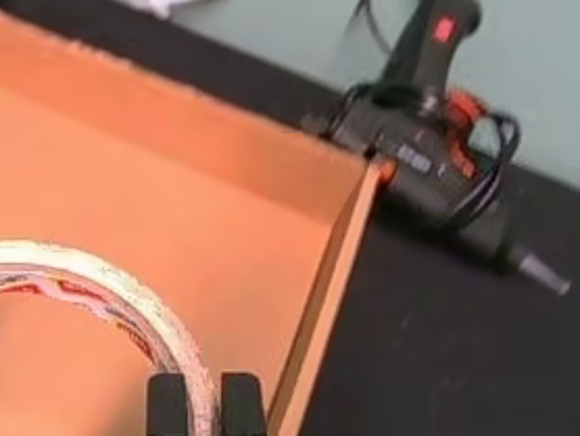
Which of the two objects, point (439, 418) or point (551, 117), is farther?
point (551, 117)

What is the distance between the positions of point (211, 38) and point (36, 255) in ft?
0.978

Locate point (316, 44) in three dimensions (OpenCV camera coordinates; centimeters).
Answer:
(1.4, -9.5, 44.8)

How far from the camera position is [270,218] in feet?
1.213

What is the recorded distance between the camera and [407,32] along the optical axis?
0.397 m

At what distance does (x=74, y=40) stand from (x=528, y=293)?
255 mm

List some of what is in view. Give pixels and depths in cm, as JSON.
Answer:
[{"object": "brown box", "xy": [107, 188], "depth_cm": 35.4}]

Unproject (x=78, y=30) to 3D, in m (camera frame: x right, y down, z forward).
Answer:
(-0.114, -0.101, 0.428)

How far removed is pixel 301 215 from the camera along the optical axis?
375 mm

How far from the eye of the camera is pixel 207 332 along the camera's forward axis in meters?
0.319

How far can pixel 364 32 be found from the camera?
0.434m

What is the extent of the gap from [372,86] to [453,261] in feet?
0.285

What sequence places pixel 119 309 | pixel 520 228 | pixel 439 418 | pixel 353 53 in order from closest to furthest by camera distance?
pixel 119 309, pixel 439 418, pixel 520 228, pixel 353 53

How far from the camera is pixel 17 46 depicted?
1.185ft

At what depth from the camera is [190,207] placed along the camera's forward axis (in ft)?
1.182

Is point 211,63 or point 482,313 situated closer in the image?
point 482,313

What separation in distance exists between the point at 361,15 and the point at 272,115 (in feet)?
0.234

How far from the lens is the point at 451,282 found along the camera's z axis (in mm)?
373
